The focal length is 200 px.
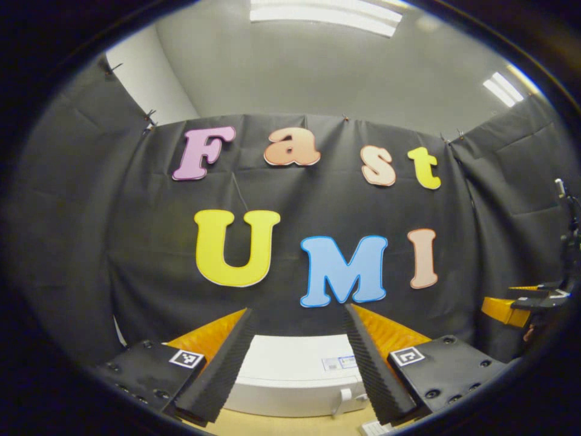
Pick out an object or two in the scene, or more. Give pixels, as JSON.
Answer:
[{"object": "microwave", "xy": [286, 378]}]

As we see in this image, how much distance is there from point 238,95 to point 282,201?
7.169 ft

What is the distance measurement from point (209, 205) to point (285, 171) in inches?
14.32

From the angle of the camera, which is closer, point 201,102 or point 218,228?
point 218,228

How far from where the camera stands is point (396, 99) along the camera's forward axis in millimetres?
1655

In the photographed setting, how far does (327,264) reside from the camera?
70.5 centimetres

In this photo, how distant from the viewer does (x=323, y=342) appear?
1.614ft

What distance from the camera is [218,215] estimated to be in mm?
736

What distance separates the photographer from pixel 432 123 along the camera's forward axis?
1.805 metres

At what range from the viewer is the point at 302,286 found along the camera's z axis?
684mm

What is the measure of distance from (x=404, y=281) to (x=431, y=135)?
1189 millimetres

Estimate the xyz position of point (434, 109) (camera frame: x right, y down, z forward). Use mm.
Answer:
(1828, -1609, 1577)

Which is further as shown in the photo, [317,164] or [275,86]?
[275,86]

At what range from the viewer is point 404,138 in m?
0.981

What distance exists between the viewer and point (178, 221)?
2.345ft

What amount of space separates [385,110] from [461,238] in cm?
207.0

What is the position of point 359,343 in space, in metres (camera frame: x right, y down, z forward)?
(0.041, 0.086, 0.088)
